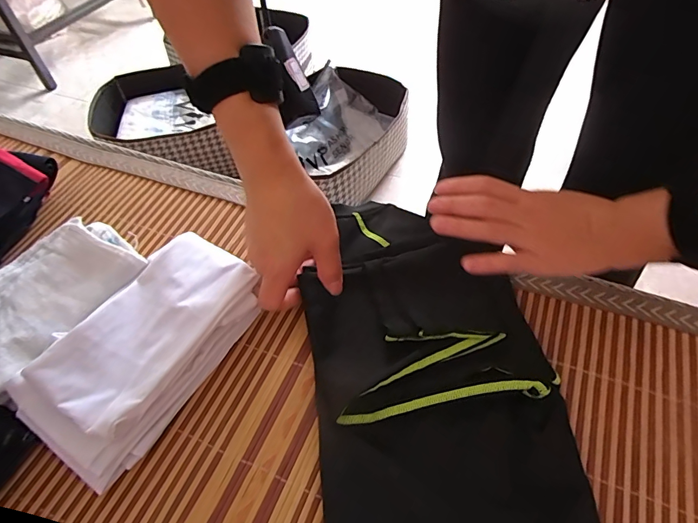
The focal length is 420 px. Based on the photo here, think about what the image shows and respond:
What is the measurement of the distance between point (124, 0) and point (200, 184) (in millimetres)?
1851

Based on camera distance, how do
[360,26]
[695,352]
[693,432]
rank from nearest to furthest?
[693,432] → [695,352] → [360,26]

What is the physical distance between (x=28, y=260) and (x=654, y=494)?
512 mm

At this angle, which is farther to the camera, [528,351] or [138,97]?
[138,97]

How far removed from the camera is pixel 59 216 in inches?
17.64

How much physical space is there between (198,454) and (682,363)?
365 mm

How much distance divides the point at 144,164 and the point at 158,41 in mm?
1702

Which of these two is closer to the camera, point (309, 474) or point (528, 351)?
point (309, 474)

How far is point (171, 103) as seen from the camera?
1.223m

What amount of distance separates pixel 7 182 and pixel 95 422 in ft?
0.822

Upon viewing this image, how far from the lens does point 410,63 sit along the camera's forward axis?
2374mm

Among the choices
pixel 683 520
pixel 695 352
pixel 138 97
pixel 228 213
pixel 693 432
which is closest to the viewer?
pixel 683 520

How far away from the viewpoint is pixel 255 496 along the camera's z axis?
280mm

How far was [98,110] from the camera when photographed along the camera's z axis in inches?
44.42

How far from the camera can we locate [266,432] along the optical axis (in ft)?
1.001

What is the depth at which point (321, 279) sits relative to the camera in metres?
0.343

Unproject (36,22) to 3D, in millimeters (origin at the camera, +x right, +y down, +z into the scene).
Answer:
(-1310, -1003, 1751)

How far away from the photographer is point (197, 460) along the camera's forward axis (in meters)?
0.295

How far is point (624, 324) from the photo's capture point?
339mm

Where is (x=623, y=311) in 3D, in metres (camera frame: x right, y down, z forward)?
(0.225, 0.041, 0.346)

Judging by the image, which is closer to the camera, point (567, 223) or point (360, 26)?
point (567, 223)

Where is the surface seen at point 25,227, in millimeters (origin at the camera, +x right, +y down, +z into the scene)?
(-333, -35, 430)

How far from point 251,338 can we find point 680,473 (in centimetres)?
31.9
